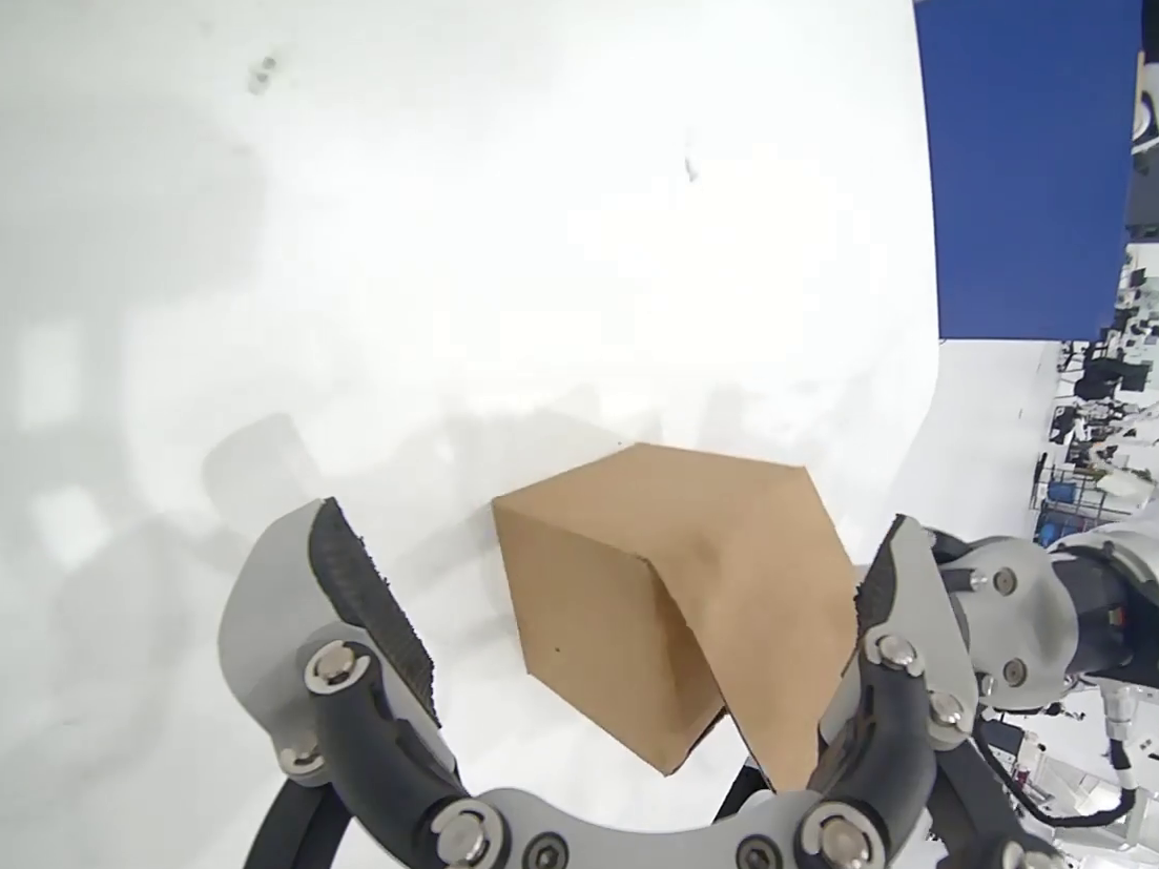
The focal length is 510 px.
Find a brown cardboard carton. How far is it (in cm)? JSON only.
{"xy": [680, 586], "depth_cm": 13.3}
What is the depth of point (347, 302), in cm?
13.4
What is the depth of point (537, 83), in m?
0.157
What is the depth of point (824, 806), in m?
0.060
